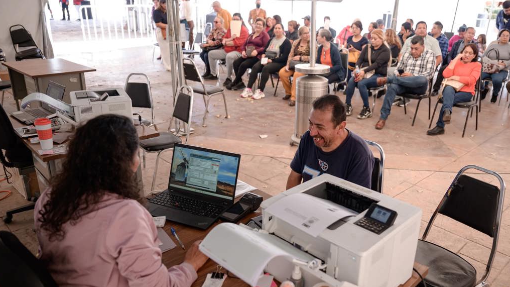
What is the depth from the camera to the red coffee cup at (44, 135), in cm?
285.4
